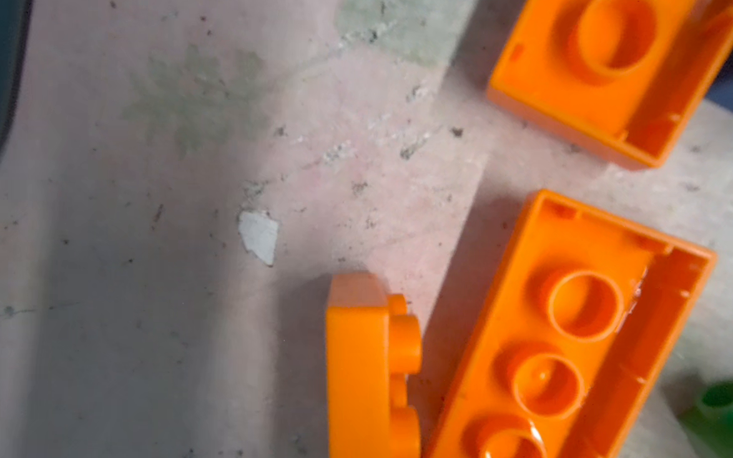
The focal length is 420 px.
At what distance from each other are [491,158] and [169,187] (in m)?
0.074

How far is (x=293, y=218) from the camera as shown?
0.319 feet

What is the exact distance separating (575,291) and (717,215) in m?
0.032

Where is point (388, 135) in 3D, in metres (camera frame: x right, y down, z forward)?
(0.004, -0.018, 0.093)

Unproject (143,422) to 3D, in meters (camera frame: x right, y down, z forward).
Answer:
(-0.059, 0.048, 0.107)

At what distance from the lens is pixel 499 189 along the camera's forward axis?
3.54 inches

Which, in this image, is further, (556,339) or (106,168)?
(106,168)

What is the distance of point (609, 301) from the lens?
7.7 cm

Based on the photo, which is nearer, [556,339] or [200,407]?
[556,339]

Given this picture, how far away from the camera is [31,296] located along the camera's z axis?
0.110 m

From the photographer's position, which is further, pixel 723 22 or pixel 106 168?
pixel 106 168

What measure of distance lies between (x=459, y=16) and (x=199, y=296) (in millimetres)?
82

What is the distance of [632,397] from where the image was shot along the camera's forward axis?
76mm

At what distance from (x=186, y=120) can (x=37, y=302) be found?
0.062 metres

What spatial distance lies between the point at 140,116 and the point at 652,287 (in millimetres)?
114

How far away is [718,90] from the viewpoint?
79 mm

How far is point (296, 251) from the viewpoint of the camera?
3.85 inches

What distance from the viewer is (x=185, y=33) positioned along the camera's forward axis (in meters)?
0.099

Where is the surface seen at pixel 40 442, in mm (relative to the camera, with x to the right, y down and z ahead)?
(-92, 56, 113)

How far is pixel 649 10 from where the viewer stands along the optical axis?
2.95 inches
